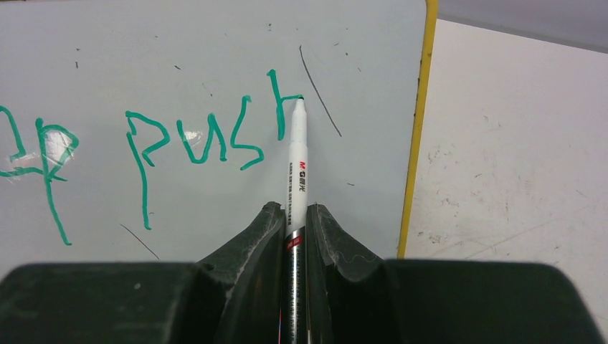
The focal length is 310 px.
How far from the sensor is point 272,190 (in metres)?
0.195

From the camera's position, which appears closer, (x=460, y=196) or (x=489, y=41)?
(x=460, y=196)

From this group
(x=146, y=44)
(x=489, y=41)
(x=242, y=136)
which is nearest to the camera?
(x=146, y=44)

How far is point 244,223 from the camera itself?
20.5 centimetres

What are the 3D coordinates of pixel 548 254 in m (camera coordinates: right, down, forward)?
(0.230, 0.077, 0.285)

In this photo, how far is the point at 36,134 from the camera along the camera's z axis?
0.156 metres

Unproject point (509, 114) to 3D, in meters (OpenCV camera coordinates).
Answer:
(0.246, -0.068, 0.364)

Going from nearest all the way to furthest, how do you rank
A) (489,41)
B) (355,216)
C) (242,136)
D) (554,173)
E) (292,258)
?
1. (292,258)
2. (242,136)
3. (355,216)
4. (554,173)
5. (489,41)

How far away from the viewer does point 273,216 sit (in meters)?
0.119

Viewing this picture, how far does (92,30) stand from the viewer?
0.138 m

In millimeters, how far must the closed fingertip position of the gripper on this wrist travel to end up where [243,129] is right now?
56

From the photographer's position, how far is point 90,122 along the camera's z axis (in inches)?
6.22

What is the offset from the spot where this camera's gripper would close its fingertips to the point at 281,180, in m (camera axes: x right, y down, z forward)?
(-0.010, -0.013, 0.043)

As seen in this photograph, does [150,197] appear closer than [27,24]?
No

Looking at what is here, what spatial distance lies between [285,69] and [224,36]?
0.033 metres

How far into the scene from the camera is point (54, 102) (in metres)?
0.150

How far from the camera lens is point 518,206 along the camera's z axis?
307 mm

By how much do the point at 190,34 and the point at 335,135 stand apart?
0.301ft

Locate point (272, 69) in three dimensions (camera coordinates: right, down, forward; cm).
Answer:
(-1.5, -5.2, 15.9)

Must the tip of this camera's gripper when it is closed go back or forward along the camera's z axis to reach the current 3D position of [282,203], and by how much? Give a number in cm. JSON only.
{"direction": "forward", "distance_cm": 5.1}

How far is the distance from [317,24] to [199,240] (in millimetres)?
150

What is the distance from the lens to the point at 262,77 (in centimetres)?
16.0

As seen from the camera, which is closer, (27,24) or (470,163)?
(27,24)

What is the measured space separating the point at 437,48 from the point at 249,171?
1.156 ft

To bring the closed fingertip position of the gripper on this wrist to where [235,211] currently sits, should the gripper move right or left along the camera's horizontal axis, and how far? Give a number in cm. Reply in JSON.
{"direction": "left", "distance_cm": 3.9}

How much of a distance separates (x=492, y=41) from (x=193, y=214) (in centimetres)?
45.4

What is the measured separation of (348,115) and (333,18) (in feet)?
0.166
